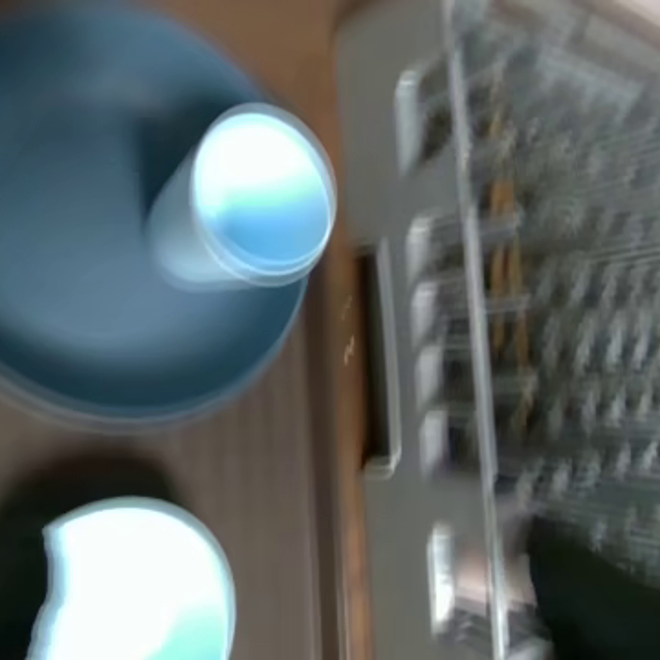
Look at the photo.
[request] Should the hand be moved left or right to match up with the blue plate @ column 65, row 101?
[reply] Going by the photo, left.
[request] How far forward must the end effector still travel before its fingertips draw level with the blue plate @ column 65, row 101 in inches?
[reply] That'd be 10.0 inches.
